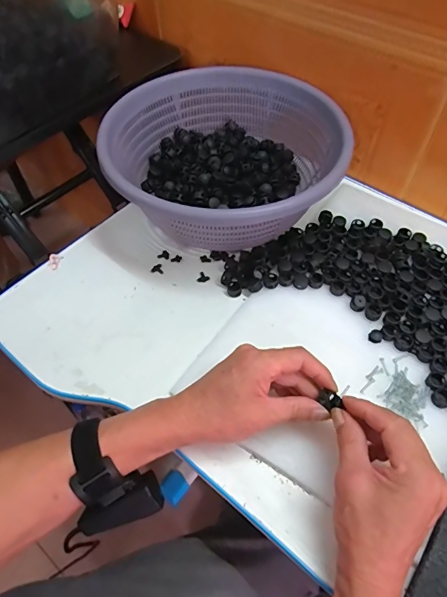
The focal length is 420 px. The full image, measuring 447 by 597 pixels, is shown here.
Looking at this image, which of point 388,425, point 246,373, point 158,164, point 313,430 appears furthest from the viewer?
point 158,164

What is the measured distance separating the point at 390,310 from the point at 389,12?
310 millimetres

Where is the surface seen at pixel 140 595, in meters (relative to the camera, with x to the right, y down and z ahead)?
(-0.079, 0.283, 0.401)

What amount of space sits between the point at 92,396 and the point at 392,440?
0.924 feet

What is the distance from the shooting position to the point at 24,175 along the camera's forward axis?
1.327 meters

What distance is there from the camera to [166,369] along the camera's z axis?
1.435 feet

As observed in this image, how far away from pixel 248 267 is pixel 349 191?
0.201m

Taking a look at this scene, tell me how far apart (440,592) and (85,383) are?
1.144 feet

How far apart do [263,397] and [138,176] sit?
35.8 centimetres

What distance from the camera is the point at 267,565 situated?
1.410 ft

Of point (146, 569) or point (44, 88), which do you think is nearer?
point (146, 569)

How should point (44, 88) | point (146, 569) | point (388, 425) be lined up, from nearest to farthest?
1. point (388, 425)
2. point (146, 569)
3. point (44, 88)

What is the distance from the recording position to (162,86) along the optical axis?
56.6 cm

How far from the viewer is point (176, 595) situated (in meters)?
0.405

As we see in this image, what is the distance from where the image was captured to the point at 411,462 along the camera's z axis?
0.292 meters

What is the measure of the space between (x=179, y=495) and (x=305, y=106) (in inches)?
32.27

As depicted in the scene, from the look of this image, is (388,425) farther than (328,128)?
No

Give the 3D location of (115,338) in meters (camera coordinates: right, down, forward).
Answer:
(-0.119, 0.044, 0.465)

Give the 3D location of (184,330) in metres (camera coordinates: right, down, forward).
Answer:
(-0.043, 0.036, 0.465)

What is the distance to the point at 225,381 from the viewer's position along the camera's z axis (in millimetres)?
352

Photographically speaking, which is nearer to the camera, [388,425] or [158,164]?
[388,425]

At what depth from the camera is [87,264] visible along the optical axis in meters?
0.522

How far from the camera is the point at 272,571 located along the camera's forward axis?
428mm
